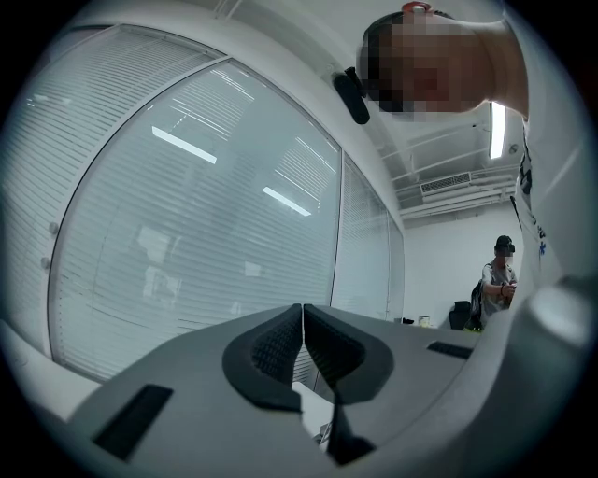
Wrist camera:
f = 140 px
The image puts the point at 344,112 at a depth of 1271mm.
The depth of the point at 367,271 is 988mm.
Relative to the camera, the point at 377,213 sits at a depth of 1322mm.
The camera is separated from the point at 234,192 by 431mm.
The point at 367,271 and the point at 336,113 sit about 1499mm from each other.
